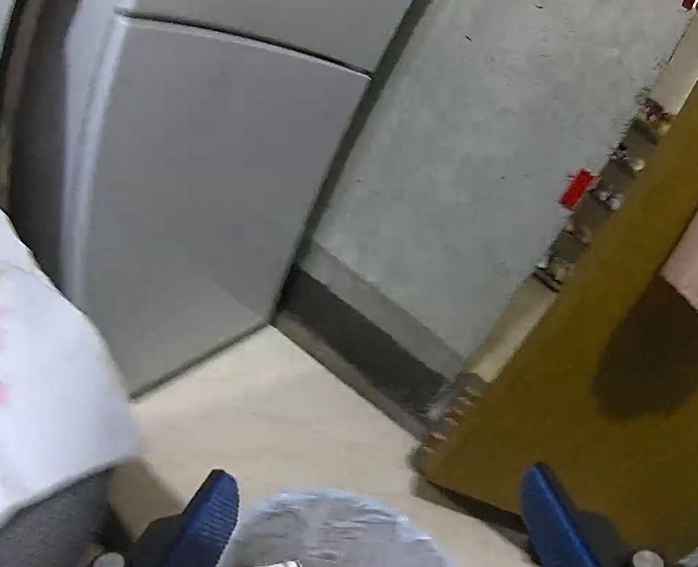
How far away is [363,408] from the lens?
3.046 ft

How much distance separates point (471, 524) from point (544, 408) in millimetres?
342

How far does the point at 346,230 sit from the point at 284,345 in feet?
0.966

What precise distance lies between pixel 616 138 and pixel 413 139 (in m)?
0.389

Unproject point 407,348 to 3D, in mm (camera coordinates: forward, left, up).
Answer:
(955, -129, -141)

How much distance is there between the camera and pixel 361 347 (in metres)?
1.013

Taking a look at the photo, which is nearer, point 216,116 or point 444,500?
point 216,116

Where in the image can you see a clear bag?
[438, 557]

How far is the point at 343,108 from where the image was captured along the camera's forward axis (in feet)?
2.439

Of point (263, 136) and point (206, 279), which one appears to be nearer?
point (263, 136)

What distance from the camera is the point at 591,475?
623 millimetres

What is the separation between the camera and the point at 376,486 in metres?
0.761

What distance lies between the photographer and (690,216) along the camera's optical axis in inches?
16.15

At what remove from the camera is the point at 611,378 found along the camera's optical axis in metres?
0.542

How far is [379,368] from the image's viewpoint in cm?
100.1

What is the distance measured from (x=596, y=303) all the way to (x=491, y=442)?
29.3 cm

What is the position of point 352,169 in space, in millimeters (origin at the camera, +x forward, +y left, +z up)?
(921, -5, 245)

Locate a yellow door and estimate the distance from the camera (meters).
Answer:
[631, 382], 0.535 meters

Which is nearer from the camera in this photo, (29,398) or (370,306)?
(29,398)
